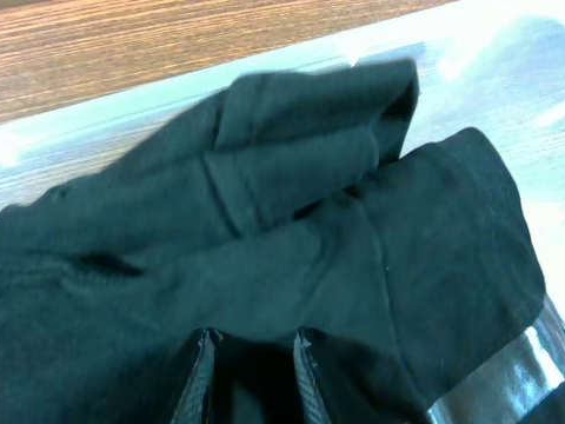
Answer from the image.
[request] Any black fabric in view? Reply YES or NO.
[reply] YES
